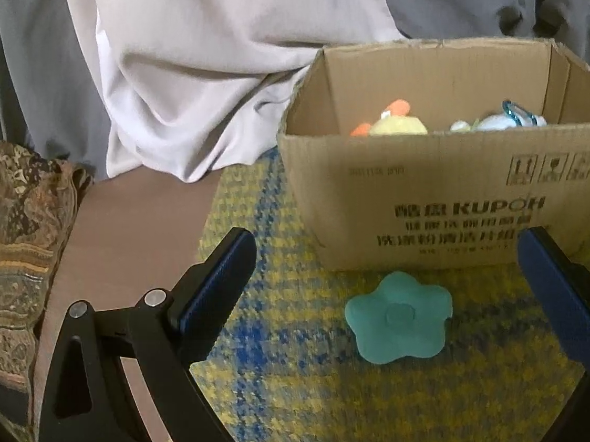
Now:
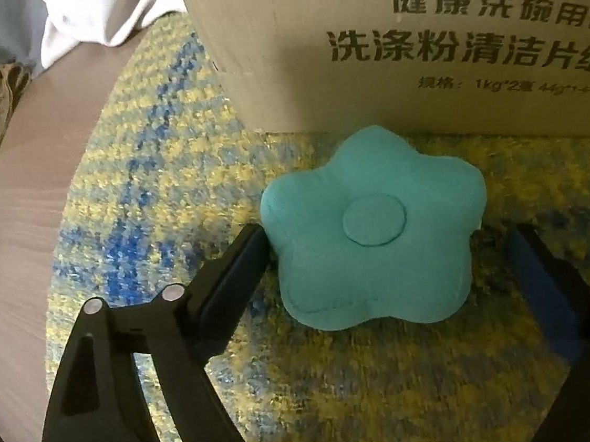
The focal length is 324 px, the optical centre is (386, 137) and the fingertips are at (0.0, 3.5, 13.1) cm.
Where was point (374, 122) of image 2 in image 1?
[397, 267]
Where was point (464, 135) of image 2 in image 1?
[444, 269]
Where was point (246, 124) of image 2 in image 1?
[324, 266]
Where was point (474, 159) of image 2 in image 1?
[450, 282]
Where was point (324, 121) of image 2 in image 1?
[370, 266]
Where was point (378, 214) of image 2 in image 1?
[402, 313]
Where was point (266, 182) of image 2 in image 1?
[340, 298]
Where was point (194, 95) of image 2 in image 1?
[280, 242]
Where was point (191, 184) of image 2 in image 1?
[293, 298]
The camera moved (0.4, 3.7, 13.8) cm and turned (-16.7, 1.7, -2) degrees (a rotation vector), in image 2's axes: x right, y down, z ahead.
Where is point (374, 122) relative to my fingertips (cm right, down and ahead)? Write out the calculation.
Same point in image 1: (397, 267)
Lens distortion: too large to triangulate
Depth by eye ≈ 14.0 cm
Right of the camera = (x - centre x) × depth / focal length = (374 - 386) × 14.0 / 324 = -0.5 cm
Down from the camera = (y - centre y) × depth / focal length = (122 - 137) × 14.0 / 324 = -0.6 cm
Offset = (right, down, depth) - fingertips = (-0.5, -0.6, 14.0) - (0.0, 3.5, 13.1) = (-0.5, -4.1, 0.9) cm
If I closed now, would that point be between the fingertips? no
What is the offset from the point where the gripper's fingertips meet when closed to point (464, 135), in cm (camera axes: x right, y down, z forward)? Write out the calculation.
Same point in image 1: (444, 269)
Lens distortion: too large to triangulate
Depth by eye ≈ 14.7 cm
Right of the camera = (x - centre x) × depth / focal length = (464 - 386) × 14.7 / 324 = 3.5 cm
Down from the camera = (y - centre y) × depth / focal length = (135 - 137) × 14.7 / 324 = -0.1 cm
Offset = (right, down, depth) - fingertips = (3.5, -0.1, 14.7) - (0.0, 3.5, 13.1) = (3.5, -3.6, 1.6) cm
If I closed now, would that point be between the fingertips? no
